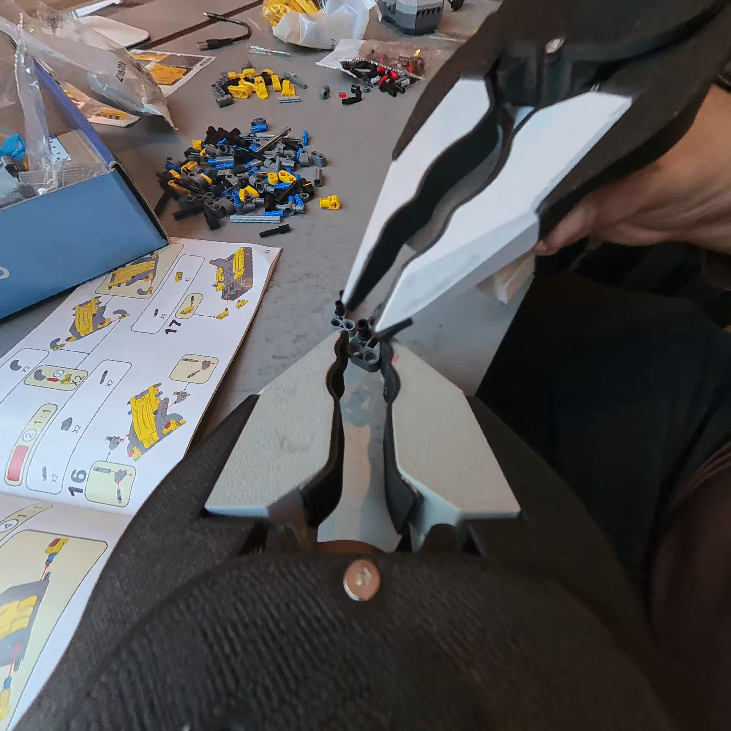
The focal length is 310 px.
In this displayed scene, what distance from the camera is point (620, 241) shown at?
16.5 cm

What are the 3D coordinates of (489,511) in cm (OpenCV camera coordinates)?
(2.6, 3.0, 6.4)

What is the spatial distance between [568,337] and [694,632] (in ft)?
0.68

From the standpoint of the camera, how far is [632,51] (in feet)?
0.30

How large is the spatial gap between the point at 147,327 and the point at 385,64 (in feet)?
1.25

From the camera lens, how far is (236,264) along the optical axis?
217 millimetres

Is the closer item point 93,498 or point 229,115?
point 93,498

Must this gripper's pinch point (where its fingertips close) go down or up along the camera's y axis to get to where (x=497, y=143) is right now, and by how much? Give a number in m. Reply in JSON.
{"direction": "up", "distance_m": 0.075}

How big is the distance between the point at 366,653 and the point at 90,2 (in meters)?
0.64

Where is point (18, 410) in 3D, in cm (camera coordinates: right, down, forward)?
(-17.5, 2.3, 15.5)

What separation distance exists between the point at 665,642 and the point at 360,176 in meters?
0.38

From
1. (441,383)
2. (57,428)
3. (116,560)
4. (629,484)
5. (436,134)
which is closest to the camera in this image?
(116,560)

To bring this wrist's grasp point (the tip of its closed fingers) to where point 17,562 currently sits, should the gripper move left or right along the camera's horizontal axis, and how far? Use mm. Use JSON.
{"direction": "left", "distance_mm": 128}

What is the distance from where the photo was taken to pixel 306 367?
0.11 meters

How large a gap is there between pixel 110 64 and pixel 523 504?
0.43 metres

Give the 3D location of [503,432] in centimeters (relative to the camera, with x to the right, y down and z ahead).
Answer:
(3.7, 1.8, 8.2)

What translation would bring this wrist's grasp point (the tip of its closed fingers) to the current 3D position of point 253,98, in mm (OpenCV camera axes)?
(-126, -287, 194)

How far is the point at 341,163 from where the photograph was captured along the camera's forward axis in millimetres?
282

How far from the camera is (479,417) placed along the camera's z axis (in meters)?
0.09

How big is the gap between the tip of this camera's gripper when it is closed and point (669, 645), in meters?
0.25

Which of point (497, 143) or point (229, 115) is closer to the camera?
point (497, 143)

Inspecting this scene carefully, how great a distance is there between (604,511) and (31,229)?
0.41 metres

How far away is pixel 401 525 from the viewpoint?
76 mm

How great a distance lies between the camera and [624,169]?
91 millimetres

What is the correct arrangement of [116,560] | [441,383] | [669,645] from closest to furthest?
1. [116,560]
2. [441,383]
3. [669,645]

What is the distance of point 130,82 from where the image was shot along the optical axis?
26.8cm

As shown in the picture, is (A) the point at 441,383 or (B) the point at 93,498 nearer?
(A) the point at 441,383
